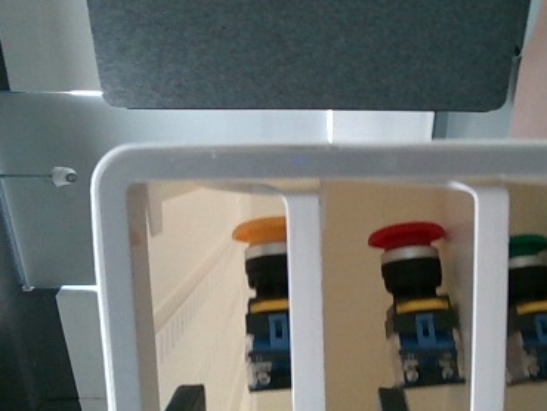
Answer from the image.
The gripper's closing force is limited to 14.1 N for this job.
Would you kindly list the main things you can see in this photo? There are several push-button switches, a divided bin, a dark grey panel and the tips of the gripper.
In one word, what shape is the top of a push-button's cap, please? Round
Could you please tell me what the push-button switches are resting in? A light-coloured bin with dividers
Judging by depth only, is the spot at [478, 265] nearer to the viewer than the orange-capped button near [263, 302]? yes
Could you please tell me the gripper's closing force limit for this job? 14.1 N
